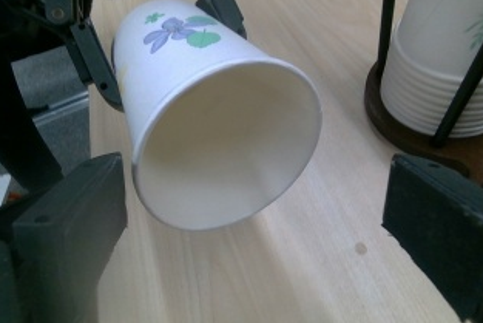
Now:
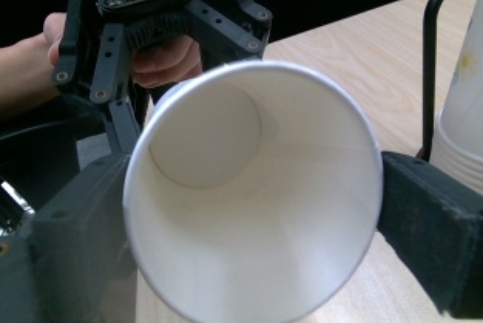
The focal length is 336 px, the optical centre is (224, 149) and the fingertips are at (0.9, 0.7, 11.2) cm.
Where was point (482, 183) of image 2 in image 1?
[428, 96]
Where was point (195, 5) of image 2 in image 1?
out of view
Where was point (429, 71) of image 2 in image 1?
out of view
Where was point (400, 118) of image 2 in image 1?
[358, 30]
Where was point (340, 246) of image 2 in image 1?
[290, 167]
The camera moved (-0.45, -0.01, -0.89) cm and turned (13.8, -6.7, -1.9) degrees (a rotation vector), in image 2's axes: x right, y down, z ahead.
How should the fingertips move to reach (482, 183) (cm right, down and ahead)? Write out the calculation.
Match in image 1: (428, 96)
Lens distortion: small
Without the rotation = (428, 96) rotated by (-13.8, 6.7, 1.9) degrees = (485, 185)
Disparity in x = 485 - 482 = 3 px, too small to triangulate
Depth by eye: about 17.3 cm
Right of the camera = (x - centre x) * depth / focal length = (482 - 224) * 17.3 / 336 = 13.3 cm
Down from the camera = (y - centre y) * depth / focal length = (183 - 149) * 17.3 / 336 = 1.8 cm
From the fingertips = (right, down, depth) - fingertips = (13.3, 1.8, 17.3) - (0.9, 0.7, 11.2) = (12.4, 1.1, 6.1) cm
Is that point where the fingertips would close? no
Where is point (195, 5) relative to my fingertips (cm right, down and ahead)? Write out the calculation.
Match in image 1: out of view, so can't triangulate
Depth by eye: about 17.6 cm
Right of the camera = (x - centre x) * depth / focal length = (195 - 224) * 17.6 / 336 = -1.5 cm
Down from the camera = (y - centre y) * depth / focal length = (5 - 149) * 17.6 / 336 = -7.5 cm
From the fingertips = (right, down, depth) - fingertips = (-1.5, -7.5, 17.6) - (0.9, 0.7, 11.2) = (-2.4, -8.2, 6.4) cm
Is that point where the fingertips would close? no
